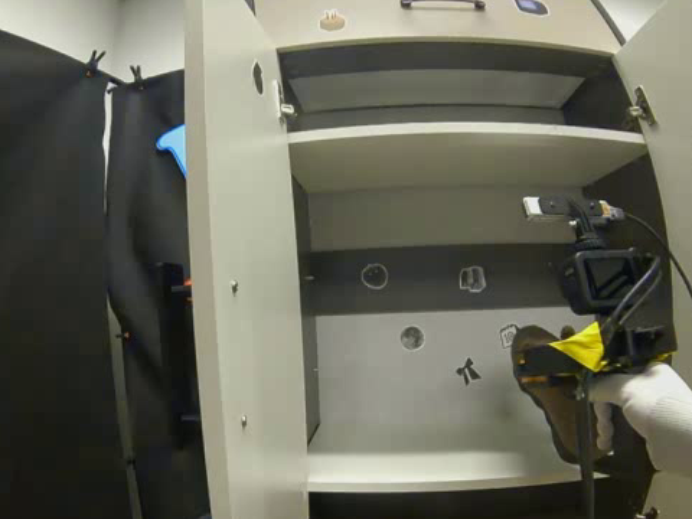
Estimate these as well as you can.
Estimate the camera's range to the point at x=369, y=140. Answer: That's 54.0 cm.
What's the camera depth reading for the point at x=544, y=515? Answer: Roughly 59.6 cm.
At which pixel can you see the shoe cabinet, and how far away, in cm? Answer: x=450, y=156, 60.5 cm
